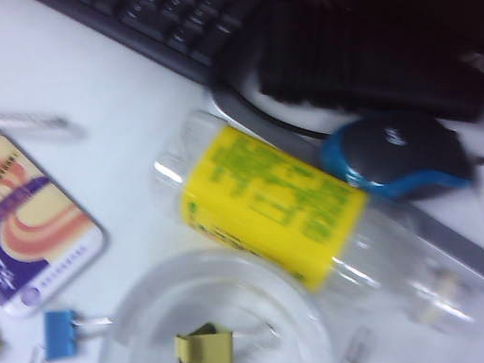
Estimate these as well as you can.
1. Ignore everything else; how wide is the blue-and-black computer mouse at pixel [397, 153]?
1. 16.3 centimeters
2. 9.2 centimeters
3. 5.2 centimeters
3
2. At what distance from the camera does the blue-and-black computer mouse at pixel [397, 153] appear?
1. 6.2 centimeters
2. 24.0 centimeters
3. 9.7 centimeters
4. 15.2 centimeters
2
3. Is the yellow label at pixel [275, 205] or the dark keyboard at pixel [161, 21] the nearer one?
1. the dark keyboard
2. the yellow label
2
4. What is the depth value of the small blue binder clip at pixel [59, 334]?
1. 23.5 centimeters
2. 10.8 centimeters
1
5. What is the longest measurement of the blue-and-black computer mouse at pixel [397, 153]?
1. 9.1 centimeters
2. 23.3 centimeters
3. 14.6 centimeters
1
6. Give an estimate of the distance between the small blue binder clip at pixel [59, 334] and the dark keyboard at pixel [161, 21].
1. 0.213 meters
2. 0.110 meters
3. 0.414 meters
1
